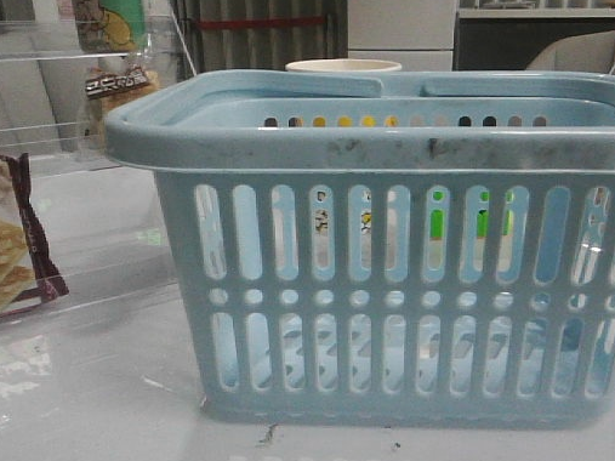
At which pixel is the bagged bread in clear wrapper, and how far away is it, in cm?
(107, 89), 54.4 cm
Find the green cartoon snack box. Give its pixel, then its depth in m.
(108, 18), 0.586 m
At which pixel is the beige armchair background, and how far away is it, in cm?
(605, 52), 163.0 cm
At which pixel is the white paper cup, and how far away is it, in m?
(351, 64), 0.678 m
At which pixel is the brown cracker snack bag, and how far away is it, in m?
(13, 265), 0.471 m
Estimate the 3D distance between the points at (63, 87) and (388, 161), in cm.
164.2
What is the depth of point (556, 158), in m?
0.261
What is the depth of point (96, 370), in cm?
41.8
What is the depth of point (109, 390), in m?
0.397
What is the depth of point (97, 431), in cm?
35.8
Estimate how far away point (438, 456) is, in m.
0.339
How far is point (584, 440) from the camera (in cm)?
34.9
